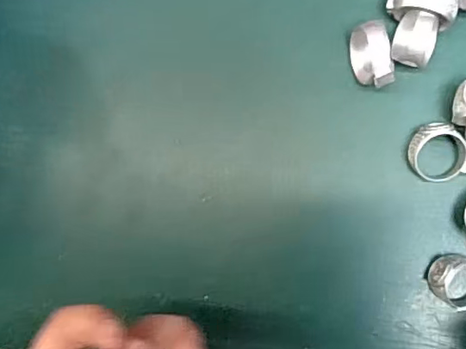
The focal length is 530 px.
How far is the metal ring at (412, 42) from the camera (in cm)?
24.4
